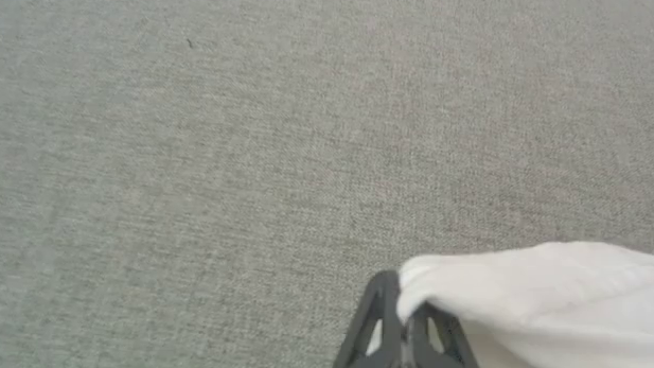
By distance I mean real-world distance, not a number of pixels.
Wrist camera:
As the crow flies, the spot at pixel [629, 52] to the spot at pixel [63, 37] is 9.2 inches.
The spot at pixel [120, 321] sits 5.2 inches from the camera.
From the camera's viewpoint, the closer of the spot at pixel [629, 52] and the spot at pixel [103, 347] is the spot at pixel [103, 347].
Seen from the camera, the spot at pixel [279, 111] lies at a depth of 7.3 inches.
